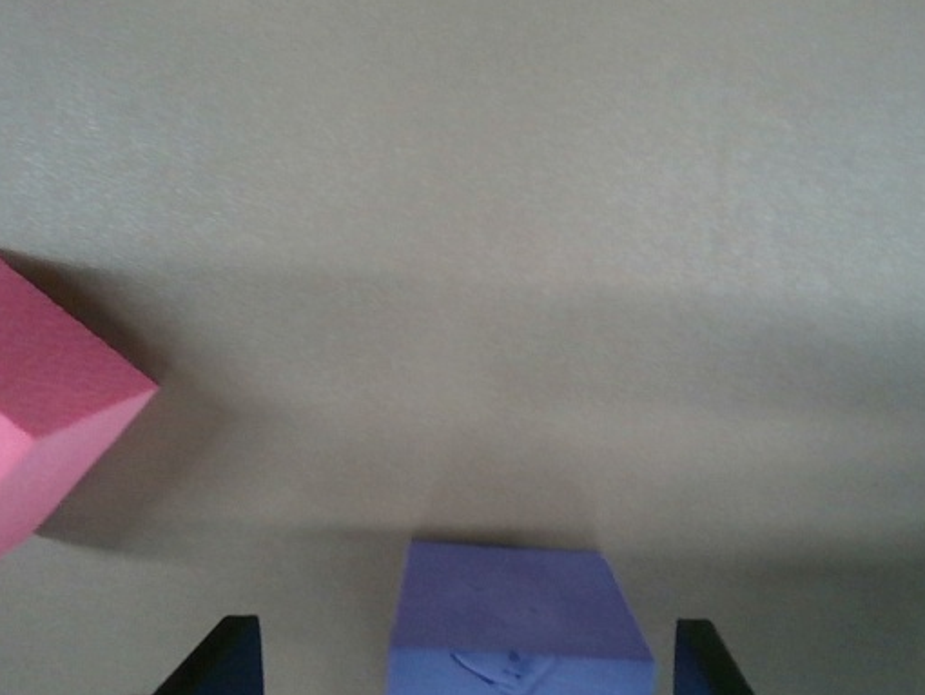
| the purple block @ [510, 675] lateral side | Right |
